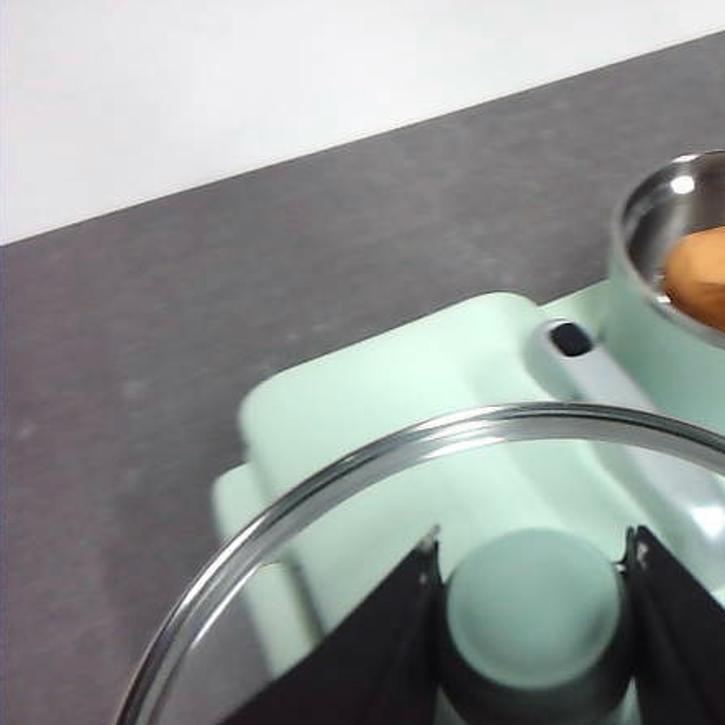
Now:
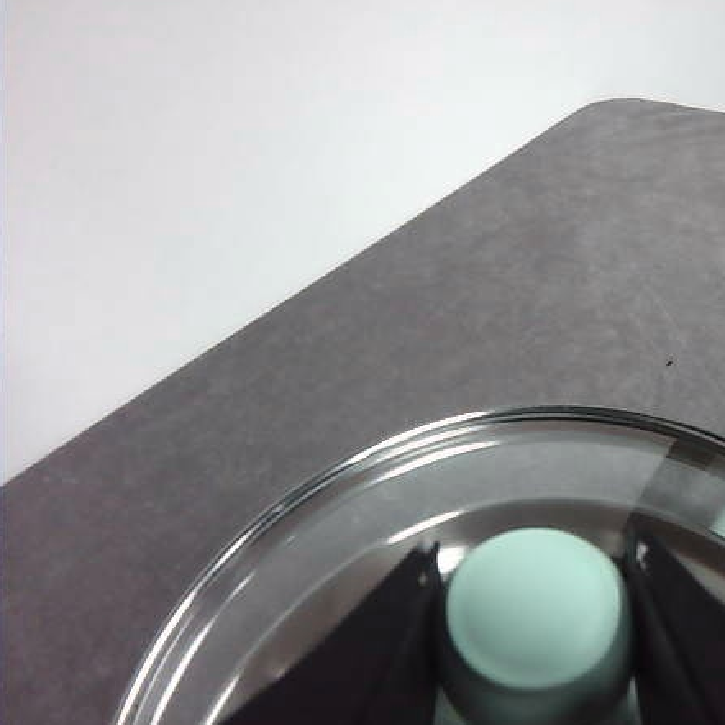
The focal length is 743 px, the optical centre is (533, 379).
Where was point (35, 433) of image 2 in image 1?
[446, 95]
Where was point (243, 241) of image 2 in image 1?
[604, 8]
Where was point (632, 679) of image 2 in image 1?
on the gripper
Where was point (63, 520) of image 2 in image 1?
[458, 151]
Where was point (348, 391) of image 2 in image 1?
[645, 133]
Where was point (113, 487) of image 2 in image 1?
[489, 143]
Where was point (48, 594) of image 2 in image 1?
[450, 186]
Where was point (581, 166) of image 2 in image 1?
out of view
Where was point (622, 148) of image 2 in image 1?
out of view
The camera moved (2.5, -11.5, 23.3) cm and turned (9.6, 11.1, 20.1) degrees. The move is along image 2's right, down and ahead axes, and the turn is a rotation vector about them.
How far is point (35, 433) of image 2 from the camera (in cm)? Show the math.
Match in image 1: (446, 95)
Lens distortion: small
Corrected for the turn = (446, 95) rotated by (-9.6, -11.1, -20.1) degrees = (231, 289)
Parallax in x = 231 - 35 = 196 px
Pixels from centre = 231 - 533 = -302 px
Depth = (focal length * move right - pixels from centre * move ahead) / parallax = (743 * 2.5 - (-302) * 23.3) / 196 = (1857.5 - (-7036.6)) / 196 = 8894.1 / 196 = 45.4 cm
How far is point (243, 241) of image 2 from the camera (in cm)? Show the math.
Match in image 1: (604, 8)
Lens distortion: small
Corrected for the turn = (604, 8) rotated by (-9.6, -11.1, -20.1) degrees = (358, 169)
Parallax in x = 358 - 243 = 115 px
Pixels from centre = 358 - 533 = -175 px
Depth = (focal length * move right - pixels from centre * move ahead) / parallax = (743 * 2.5 - (-175) * 23.3) / 115 = (1857.5 - (-4077.5)) / 115 = 5935 / 115 = 51.6 cm
